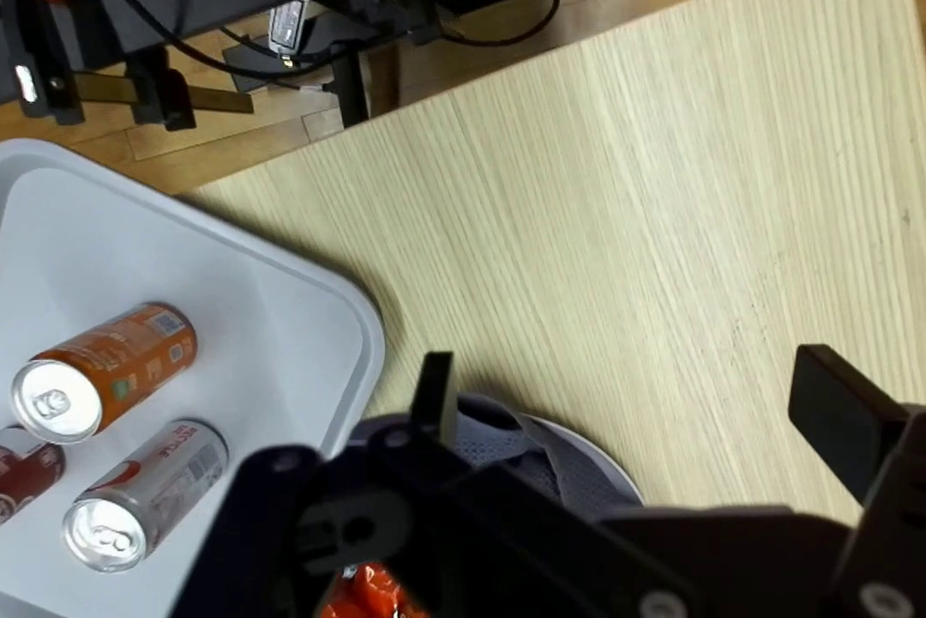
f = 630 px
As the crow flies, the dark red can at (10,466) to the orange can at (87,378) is 164 millimeters.
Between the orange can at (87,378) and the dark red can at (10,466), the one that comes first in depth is the orange can.
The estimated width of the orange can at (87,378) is 55 millimeters.
